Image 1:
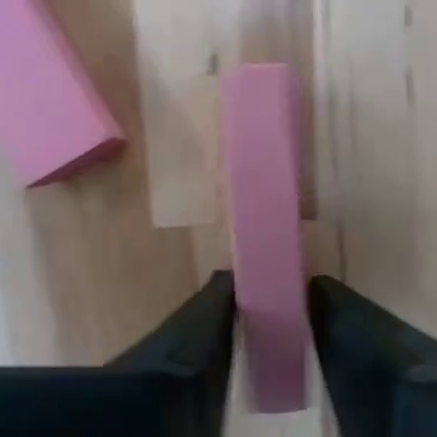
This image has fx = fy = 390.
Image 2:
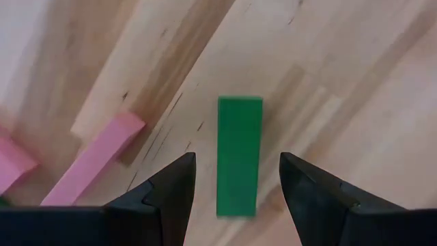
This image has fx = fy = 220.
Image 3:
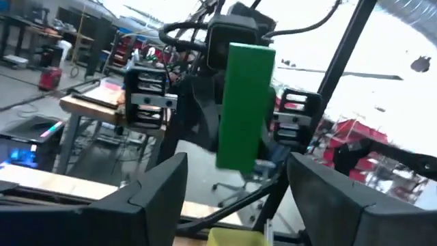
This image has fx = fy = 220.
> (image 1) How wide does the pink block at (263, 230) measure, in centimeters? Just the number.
1.4
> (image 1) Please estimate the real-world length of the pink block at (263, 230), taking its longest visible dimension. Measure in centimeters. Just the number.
7.1
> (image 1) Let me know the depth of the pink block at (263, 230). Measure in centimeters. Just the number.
7.7
